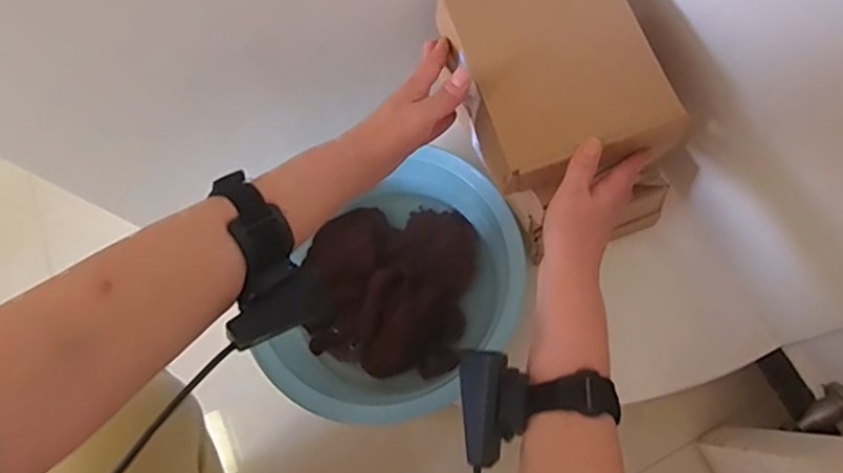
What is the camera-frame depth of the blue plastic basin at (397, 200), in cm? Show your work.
Opposite edges: (480, 171), (322, 417)
Real size across the view ≈ 31.5 cm
Apparent size = √((480 − 322)² + (417 − 171)²) = 292 px
Focal length ≈ 600 px
Distance = focal length × real size ÷ apparent size = 600 × 31.5 ÷ 292 = 64.7 cm
